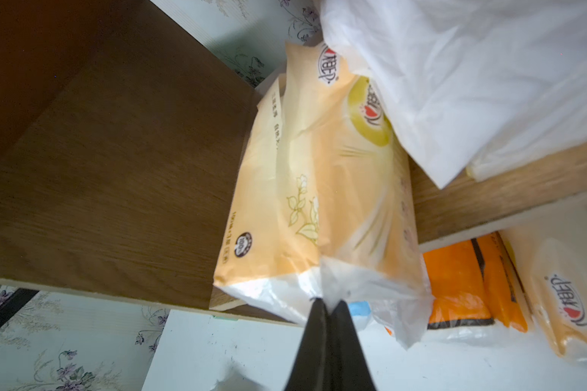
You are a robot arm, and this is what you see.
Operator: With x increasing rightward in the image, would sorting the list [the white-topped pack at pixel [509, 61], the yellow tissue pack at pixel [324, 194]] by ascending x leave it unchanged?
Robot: no
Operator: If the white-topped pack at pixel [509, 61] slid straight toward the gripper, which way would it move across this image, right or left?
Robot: left
